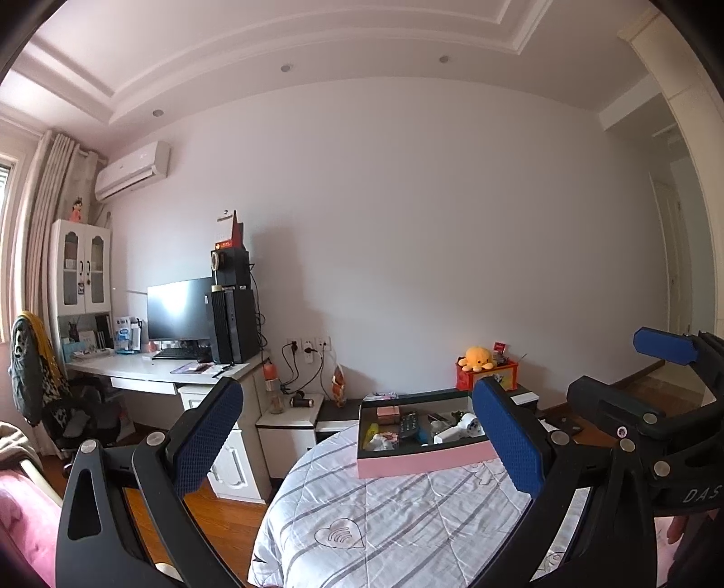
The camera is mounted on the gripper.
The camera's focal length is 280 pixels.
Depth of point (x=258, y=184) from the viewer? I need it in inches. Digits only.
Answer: 62.9
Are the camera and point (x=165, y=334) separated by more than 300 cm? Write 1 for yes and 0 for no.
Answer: 0
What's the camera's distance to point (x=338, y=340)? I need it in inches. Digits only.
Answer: 62.2
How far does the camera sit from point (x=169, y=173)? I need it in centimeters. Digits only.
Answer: 162.3
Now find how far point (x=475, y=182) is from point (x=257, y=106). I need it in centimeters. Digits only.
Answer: 162.8
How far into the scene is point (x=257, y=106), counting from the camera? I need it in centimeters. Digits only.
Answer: 159.8
